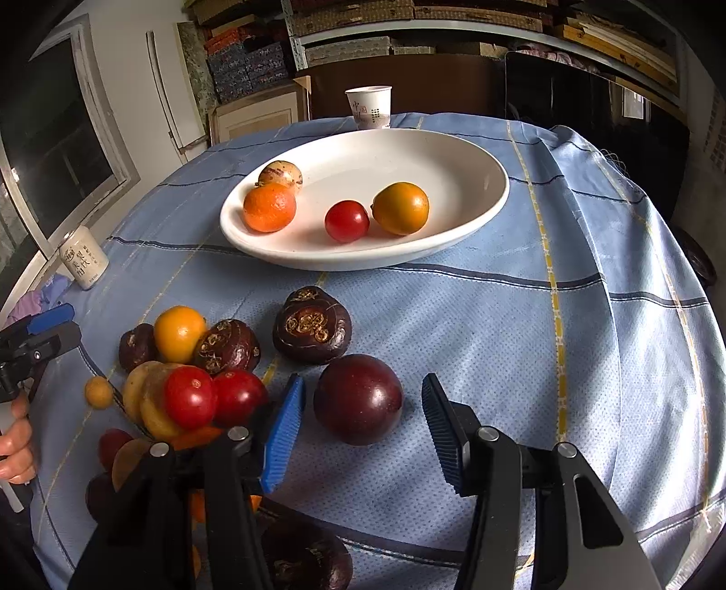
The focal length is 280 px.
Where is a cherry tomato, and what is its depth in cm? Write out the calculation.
Location: (346, 221)
Endpoints: (326, 231), (366, 211)
Apparent span = sqrt((366 - 326)^2 + (231 - 211)^2) = 45 px
Actual span: about 3.0 cm
Distance from the camera = focal length * actual span / apparent span = 280 * 3.0 / 45 = 18.7 cm
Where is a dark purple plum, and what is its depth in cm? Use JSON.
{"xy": [359, 398], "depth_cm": 10.4}
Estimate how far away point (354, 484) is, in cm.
10.7
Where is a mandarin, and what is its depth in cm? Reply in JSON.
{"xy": [269, 208], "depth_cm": 19.9}
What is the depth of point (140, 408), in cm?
10.2
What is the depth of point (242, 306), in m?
0.185
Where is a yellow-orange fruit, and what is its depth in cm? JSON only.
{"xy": [400, 208], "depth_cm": 17.1}
